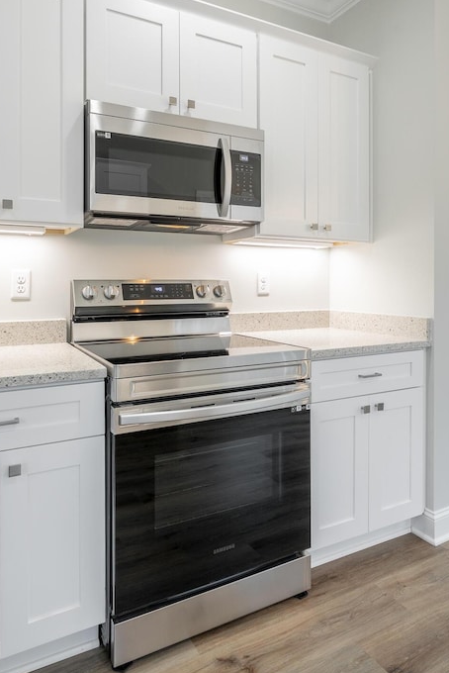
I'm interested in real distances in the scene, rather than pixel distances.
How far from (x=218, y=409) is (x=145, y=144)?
104 centimetres

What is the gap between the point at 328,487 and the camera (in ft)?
7.07

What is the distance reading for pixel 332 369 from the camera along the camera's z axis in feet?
6.93

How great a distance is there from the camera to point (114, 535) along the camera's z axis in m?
1.61

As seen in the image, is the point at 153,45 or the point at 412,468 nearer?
the point at 153,45

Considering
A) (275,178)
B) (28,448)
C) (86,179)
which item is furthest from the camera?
(275,178)

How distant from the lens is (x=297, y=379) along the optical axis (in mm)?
1967

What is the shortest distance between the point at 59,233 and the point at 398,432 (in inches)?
68.3

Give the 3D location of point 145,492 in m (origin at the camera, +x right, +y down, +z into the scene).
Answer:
(-0.25, 0.48, 1.64)

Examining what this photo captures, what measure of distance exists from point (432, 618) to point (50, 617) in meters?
1.33

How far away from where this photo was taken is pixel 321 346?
2.14 m

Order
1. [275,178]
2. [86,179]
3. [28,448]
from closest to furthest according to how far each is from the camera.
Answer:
[28,448] < [86,179] < [275,178]

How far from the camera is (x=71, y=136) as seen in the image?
1.80 meters

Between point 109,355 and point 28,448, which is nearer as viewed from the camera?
point 28,448

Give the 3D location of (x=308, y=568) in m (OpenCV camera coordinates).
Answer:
(0.32, 0.87, 2.04)

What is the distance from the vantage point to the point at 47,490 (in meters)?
1.57

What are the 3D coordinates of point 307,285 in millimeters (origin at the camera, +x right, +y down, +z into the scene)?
(468, -296, 2869)

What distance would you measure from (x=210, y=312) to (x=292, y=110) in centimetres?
104

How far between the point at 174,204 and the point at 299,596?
1594 millimetres

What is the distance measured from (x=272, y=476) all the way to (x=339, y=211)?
53.0 inches

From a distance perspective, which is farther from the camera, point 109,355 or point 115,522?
point 109,355

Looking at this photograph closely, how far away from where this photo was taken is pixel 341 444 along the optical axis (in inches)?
85.6

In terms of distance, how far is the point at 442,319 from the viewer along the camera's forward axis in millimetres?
2391
